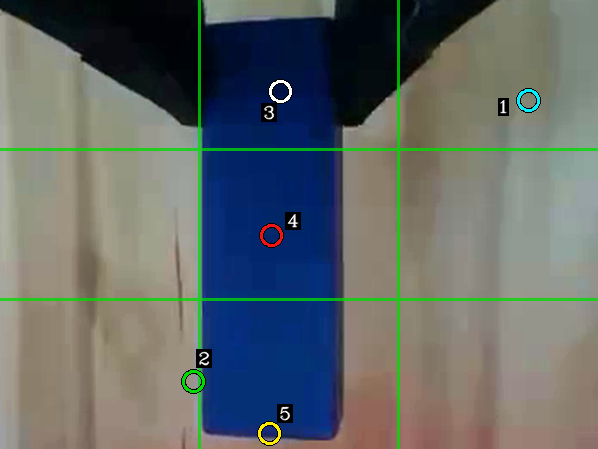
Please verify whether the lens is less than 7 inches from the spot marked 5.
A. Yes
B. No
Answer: A
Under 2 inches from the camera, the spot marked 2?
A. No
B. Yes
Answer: A
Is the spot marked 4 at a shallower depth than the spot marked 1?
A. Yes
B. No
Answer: A
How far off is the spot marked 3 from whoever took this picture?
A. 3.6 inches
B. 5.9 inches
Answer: A
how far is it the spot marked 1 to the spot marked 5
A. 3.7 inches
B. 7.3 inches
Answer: A
